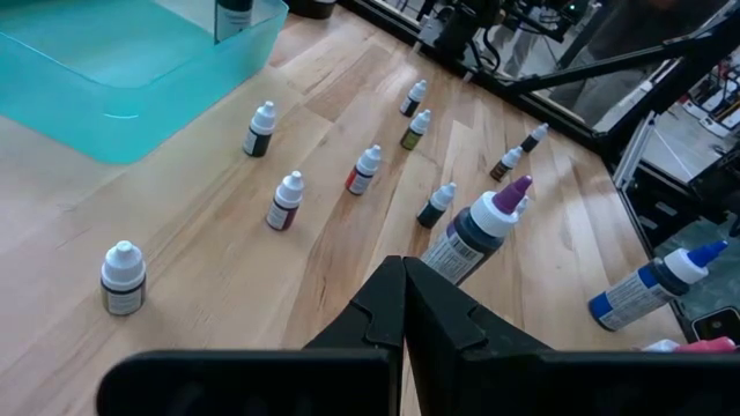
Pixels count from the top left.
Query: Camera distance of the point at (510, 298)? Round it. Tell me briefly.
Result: The distance between the lens and the point at (510, 298) is 13 inches.
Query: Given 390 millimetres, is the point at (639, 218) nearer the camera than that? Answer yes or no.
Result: No.
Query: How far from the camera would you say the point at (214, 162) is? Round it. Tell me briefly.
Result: In camera coordinates, the point at (214, 162) has a depth of 11 inches.
